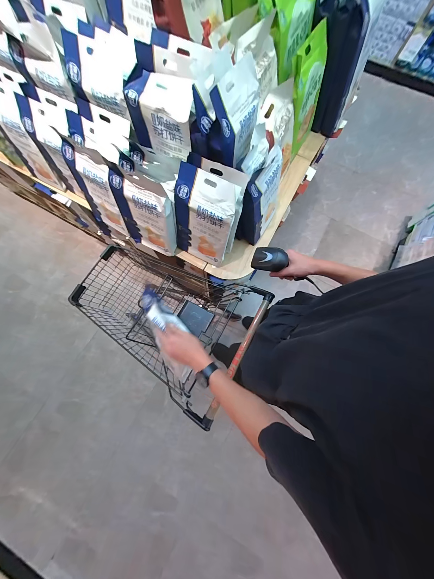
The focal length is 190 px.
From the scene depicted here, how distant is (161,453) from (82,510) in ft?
2.137

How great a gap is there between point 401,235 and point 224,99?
6.868 feet

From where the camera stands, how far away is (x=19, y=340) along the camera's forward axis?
152.8 centimetres

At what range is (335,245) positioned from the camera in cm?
165.5

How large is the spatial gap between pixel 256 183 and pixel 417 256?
5.092ft

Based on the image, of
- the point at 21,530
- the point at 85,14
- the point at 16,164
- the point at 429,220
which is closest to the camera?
the point at 85,14

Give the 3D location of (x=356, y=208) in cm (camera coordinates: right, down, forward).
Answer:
(130.5, -75.7, 179.9)

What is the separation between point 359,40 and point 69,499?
2.930m

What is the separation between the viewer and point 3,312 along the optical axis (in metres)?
1.589

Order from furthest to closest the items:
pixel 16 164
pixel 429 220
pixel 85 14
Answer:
pixel 429 220
pixel 16 164
pixel 85 14

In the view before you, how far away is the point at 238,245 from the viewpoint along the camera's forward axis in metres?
0.880

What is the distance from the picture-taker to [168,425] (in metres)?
1.231

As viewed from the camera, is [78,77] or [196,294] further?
[196,294]

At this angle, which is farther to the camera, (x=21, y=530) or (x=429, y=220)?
(x=429, y=220)

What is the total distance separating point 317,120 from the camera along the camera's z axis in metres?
1.005

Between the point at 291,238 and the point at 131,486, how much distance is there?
6.990 ft

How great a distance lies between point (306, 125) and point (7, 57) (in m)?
1.202

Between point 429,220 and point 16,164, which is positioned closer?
point 16,164

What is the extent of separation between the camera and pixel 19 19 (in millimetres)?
591

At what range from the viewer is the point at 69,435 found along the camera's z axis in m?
1.278

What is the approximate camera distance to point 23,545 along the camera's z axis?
44.61 inches

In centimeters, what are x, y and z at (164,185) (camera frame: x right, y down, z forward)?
(-17.1, -34.2, 63.1)

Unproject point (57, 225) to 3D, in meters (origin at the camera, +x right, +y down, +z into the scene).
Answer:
(-1.471, -0.595, 1.775)
